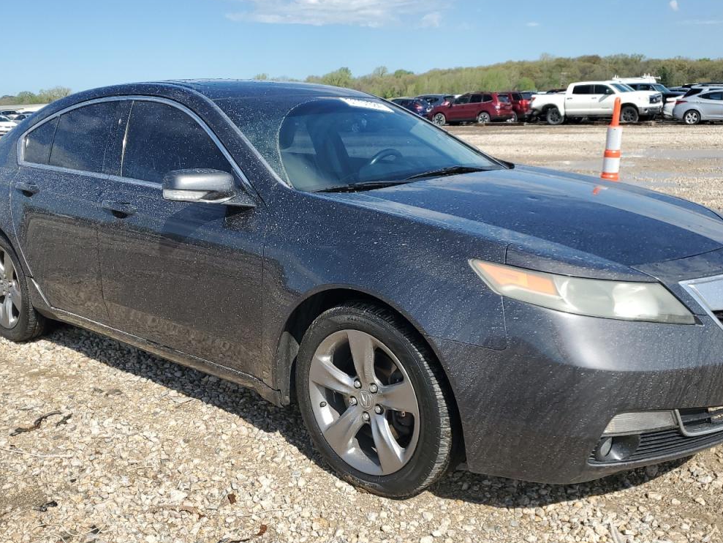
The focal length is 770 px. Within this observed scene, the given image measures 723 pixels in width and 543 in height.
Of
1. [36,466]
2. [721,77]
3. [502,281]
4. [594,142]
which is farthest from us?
[721,77]

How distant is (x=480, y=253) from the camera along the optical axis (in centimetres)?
269

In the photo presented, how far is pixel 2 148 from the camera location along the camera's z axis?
497 centimetres

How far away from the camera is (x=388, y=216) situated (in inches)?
117

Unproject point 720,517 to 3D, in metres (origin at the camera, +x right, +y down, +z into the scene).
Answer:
(1.37, 0.94, 2.95)

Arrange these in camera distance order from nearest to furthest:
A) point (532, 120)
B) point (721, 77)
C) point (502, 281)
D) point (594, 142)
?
point (502, 281) → point (594, 142) → point (532, 120) → point (721, 77)

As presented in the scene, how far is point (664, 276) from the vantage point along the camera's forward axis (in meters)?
2.67

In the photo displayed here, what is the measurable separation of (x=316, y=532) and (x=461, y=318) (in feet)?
3.28

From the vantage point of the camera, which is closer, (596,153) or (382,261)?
(382,261)

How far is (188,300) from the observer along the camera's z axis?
3582mm

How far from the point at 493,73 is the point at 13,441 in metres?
76.7

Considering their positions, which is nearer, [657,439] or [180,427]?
[657,439]

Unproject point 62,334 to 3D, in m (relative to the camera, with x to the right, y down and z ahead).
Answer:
(-2.10, 0.44, 5.30)

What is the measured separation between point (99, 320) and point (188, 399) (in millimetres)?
660

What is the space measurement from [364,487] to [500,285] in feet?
3.50

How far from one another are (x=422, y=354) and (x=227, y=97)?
5.81ft

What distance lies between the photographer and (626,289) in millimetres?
2608

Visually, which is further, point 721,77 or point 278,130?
point 721,77

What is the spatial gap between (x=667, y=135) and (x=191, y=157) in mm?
24700

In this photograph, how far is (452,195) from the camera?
328 cm

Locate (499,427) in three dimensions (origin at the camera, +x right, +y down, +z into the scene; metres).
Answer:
(0.48, 0.54, 2.65)

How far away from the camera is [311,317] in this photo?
3229mm

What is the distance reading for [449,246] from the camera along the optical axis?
2.76m
